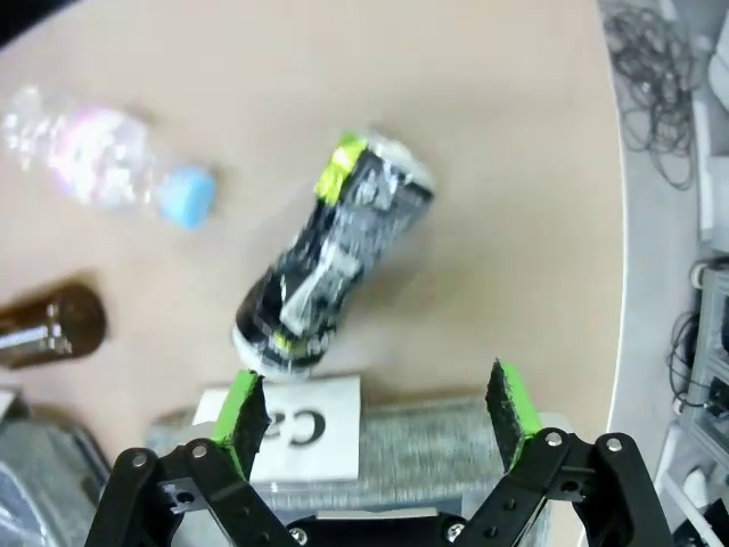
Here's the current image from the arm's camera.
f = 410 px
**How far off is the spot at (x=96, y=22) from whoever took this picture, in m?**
Roughly 0.215 m from the viewpoint.

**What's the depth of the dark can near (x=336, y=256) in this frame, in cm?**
20.6 cm or so.

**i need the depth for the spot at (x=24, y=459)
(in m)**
I'd estimate 0.225 m.

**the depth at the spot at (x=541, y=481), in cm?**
Roughly 8.3 cm.

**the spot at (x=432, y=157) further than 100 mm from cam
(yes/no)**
yes

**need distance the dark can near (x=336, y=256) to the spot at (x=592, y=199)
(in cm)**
Straight line: 16.7 cm.

